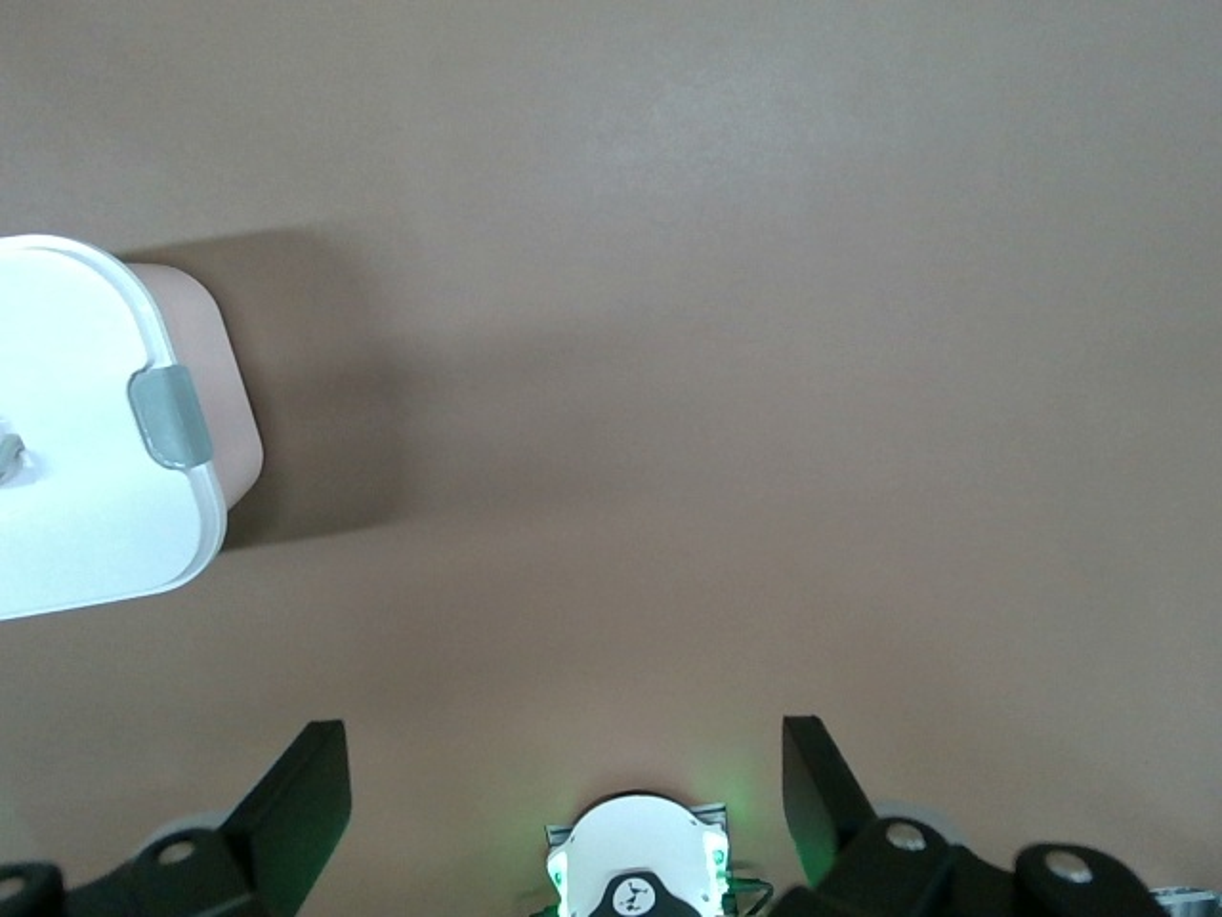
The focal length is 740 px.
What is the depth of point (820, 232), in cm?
58.0
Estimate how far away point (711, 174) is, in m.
0.566
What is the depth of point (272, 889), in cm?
11.5
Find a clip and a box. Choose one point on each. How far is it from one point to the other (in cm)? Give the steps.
Clip: pixel (168, 417), depth ≈ 45.9 cm
Box: pixel (86, 449), depth ≈ 46.4 cm
Difference in the image plane ≈ 5.9 cm
Depth difference = 46.4 − 45.9 = 0.5 cm
Total distance = √(difference in the image plane² + depth difference²) = √(5.9² + 0.5²) = 5.9 cm
